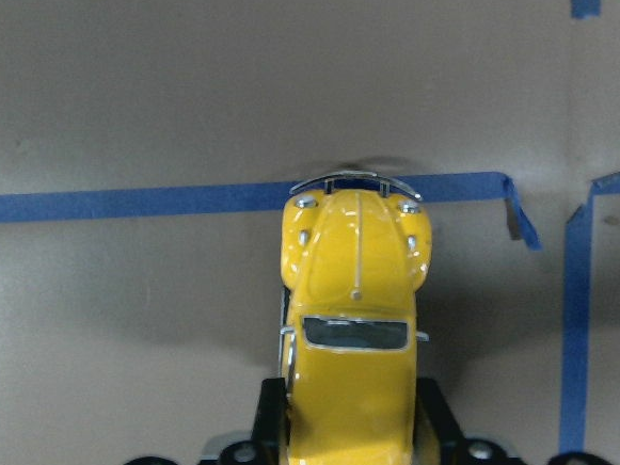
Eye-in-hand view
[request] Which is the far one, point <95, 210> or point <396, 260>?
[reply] point <95, 210>
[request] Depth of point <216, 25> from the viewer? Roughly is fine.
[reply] ~7 in
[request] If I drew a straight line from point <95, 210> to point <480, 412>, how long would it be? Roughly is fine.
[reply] ~7 in
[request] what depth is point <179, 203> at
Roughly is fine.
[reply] ~7 in
